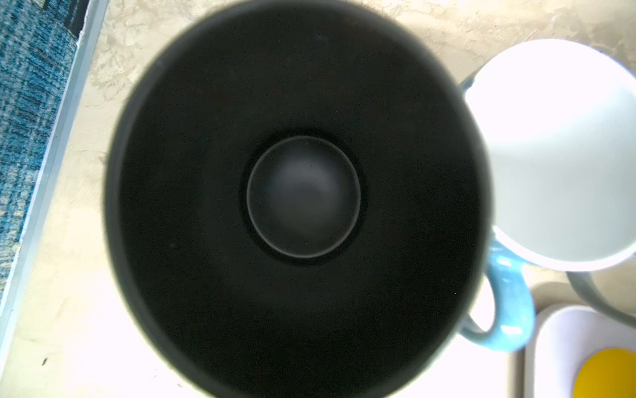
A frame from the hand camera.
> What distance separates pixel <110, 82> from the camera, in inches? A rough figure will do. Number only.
8
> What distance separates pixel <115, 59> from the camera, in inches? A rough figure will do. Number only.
8
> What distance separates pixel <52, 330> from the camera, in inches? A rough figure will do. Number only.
7
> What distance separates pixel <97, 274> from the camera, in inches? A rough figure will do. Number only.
7
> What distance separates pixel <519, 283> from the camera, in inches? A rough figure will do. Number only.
4
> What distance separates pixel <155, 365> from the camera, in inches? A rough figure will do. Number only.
6
